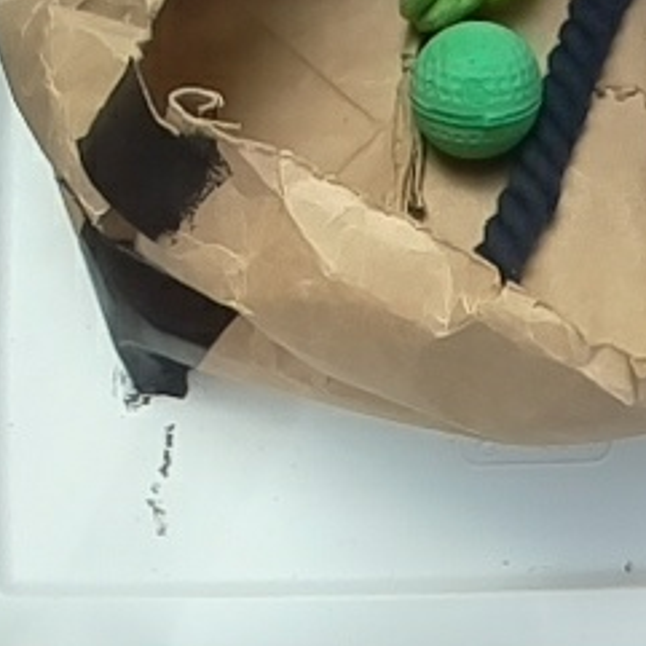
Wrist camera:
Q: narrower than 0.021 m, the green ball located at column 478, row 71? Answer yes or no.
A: no
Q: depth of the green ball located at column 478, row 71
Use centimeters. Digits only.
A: 25.4
